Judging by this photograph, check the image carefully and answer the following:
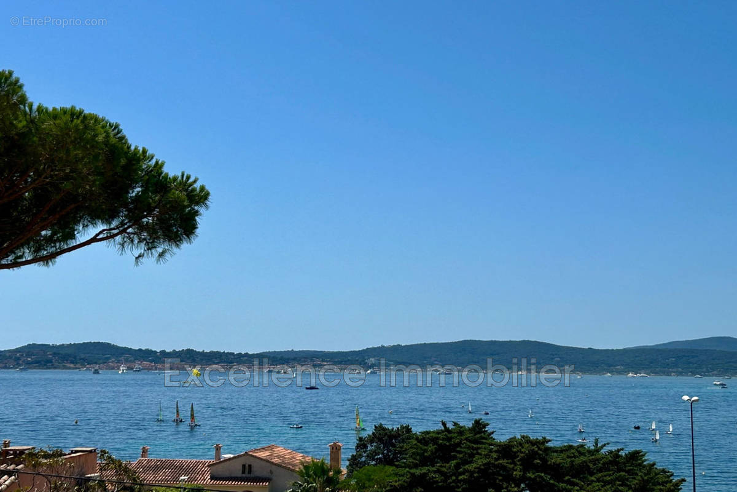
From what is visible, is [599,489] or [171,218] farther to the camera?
[599,489]

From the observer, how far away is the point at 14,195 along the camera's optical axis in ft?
35.1

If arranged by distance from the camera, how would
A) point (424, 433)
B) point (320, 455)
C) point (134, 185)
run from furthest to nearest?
point (320, 455), point (424, 433), point (134, 185)

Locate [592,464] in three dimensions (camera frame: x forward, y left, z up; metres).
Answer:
(26.33, -8.36, -8.11)

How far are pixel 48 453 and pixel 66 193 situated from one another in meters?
5.89

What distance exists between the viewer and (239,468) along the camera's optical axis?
37.1m

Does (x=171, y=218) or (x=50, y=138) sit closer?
(x=50, y=138)

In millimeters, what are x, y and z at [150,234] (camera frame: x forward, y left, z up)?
(13172, 4067, 223)

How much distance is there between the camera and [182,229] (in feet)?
43.8

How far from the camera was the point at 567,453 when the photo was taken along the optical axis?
2681cm

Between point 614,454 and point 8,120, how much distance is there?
24.7 m

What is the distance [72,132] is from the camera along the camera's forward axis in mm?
10664

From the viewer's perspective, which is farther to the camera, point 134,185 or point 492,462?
point 492,462

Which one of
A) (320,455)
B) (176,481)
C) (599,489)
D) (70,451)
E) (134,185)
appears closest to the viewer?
(134,185)

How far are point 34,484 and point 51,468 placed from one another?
3.07ft

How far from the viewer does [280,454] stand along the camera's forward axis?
3953 centimetres

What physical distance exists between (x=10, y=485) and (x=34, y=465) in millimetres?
654

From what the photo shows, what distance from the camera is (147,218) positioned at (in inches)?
509

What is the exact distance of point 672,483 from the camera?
82.3 feet

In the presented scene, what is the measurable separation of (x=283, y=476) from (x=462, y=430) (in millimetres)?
12287

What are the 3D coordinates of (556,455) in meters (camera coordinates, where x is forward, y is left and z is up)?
(26.34, -7.01, -7.79)

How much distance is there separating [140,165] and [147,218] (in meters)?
1.04

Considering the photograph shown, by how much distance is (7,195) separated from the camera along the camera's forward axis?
1077 cm
